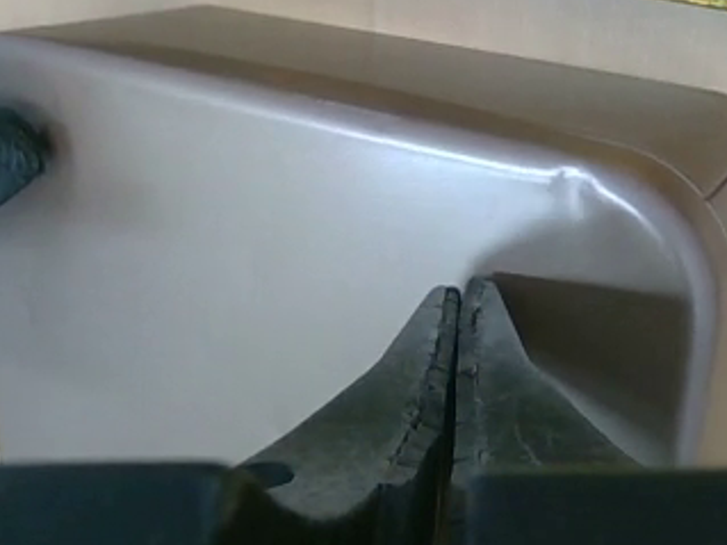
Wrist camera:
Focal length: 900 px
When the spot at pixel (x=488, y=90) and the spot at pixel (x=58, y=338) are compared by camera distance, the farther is the spot at pixel (x=58, y=338).
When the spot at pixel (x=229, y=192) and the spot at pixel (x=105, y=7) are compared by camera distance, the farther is the spot at pixel (x=105, y=7).
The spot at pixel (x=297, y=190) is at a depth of 16.5 cm.
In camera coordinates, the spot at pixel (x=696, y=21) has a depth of 17.5 cm.
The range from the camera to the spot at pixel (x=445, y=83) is 17.3 cm.
